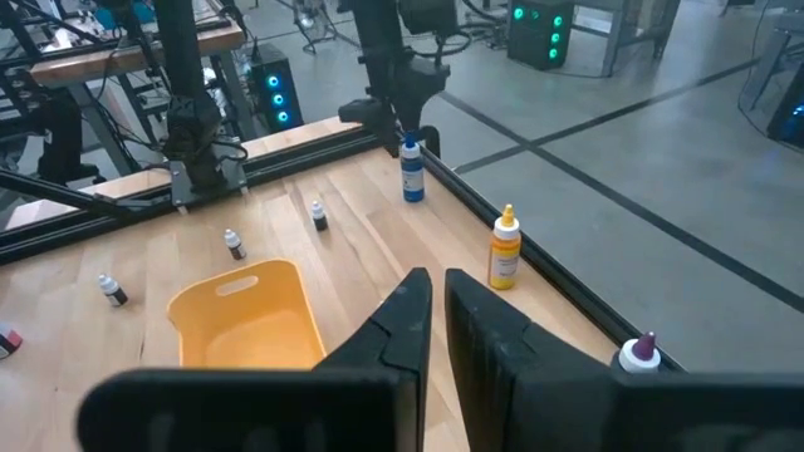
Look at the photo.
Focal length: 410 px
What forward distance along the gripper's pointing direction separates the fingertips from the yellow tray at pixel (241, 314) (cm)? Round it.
about 32 centimeters
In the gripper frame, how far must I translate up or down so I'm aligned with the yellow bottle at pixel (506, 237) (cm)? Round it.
down by 12 centimeters
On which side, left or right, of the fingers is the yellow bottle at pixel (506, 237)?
right
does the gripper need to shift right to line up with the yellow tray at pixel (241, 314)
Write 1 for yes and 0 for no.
0
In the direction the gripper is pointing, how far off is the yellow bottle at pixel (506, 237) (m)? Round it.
about 0.33 meters
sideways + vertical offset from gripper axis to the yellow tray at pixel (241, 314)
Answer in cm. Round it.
left by 20 centimeters, down by 22 centimeters
